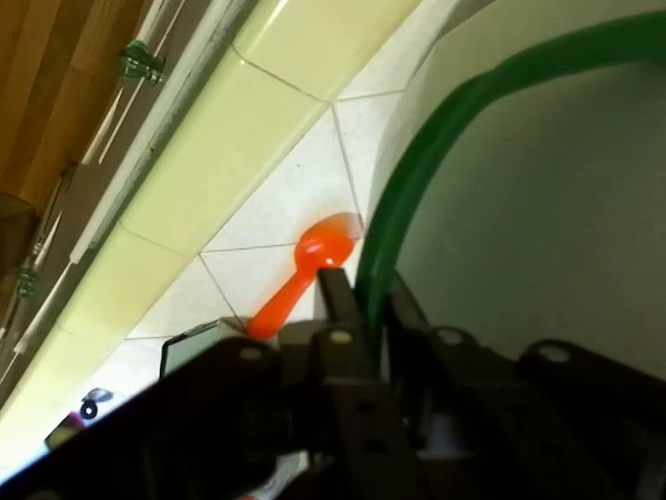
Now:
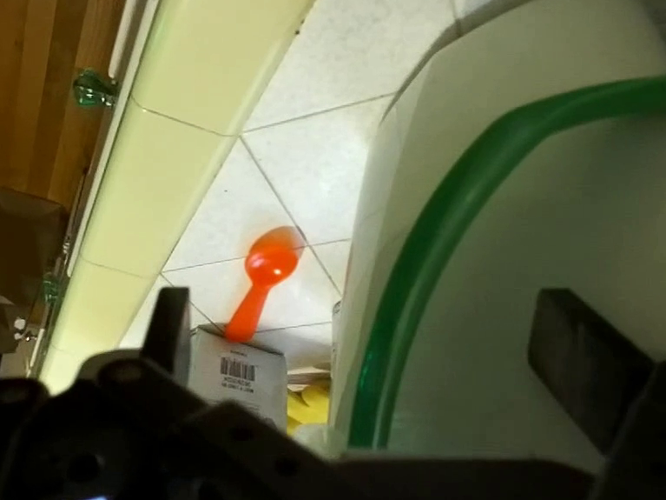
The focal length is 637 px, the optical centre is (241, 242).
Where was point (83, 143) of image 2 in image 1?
[66, 145]
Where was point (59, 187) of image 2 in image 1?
[33, 187]
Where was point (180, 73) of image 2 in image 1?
[295, 23]
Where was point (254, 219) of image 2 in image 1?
[318, 201]
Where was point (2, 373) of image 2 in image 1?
out of view
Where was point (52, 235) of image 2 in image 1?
[19, 234]
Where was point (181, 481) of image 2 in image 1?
on the gripper
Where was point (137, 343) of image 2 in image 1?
[149, 332]
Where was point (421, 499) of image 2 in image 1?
on the gripper
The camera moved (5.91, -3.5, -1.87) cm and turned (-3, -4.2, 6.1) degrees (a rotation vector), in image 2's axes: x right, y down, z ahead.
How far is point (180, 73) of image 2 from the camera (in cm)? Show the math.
Same point in image 1: (295, 23)
Lens distortion: small
With the camera's turn undone = (295, 23) rotated by (3, 4.2, -6.1) degrees = (318, -24)
Shift in x = 318 − 180 = 138 px
Pixels from centre = 318 − 241 = 77 px
Depth = (focal length × move right − pixels from centre × move ahead) / shift = (637 × 5.91 − 77 × (-1.87)) / 138 = (3764.67 − (-143.99)) / 138 = 3908.66 / 138 = 28.3 cm
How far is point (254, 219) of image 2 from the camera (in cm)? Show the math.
Same point in image 1: (318, 201)
Lens distortion: small
With the camera's turn undone = (318, 201) rotated by (3, 4.2, -6.1) degrees = (360, 156)
Shift in x = 360 − 254 = 106 px
Pixels from centre = 360 − 241 = 119 px
Depth = (focal length × move right − pixels from centre × move ahead) / shift = (637 × 5.91 − 119 × (-1.87)) / 106 = (3764.67 − (-222.53)) / 106 = 3987.2 / 106 = 37.6 cm
